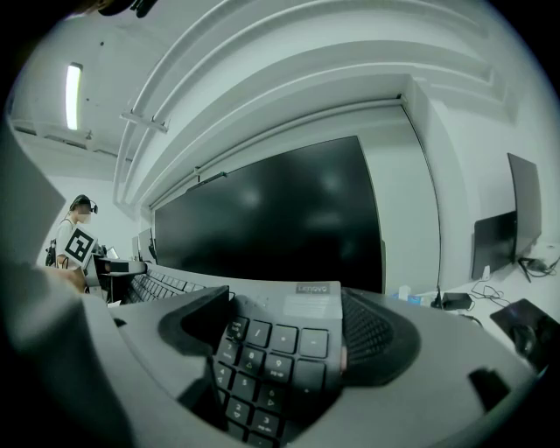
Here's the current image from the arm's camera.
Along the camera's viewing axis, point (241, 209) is 0.20m out.
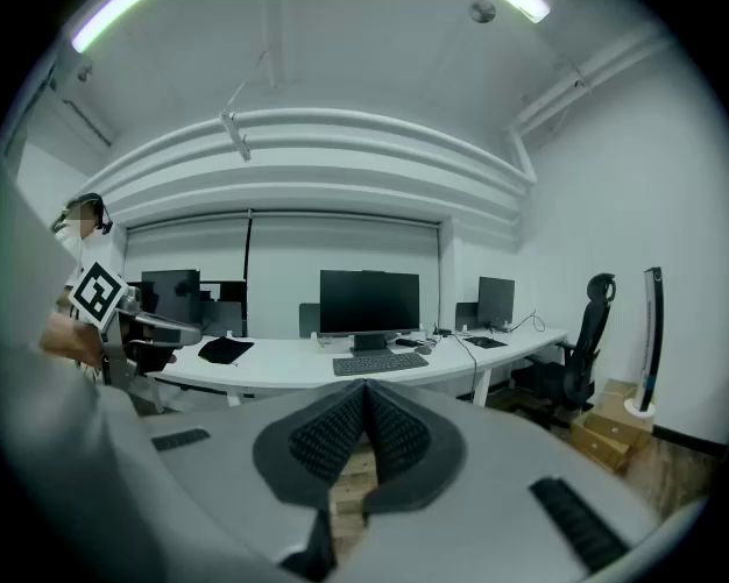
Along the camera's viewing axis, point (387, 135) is 1.23m out.
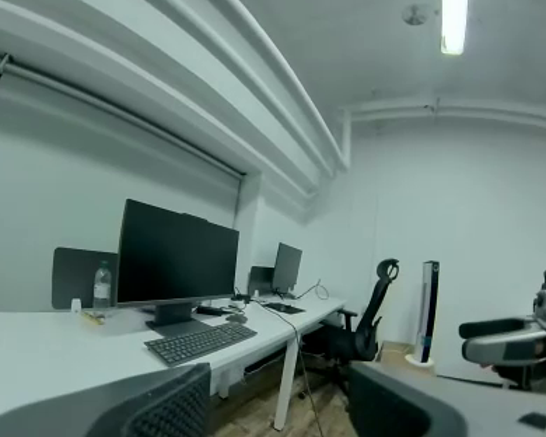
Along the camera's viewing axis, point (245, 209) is 1.82m out.
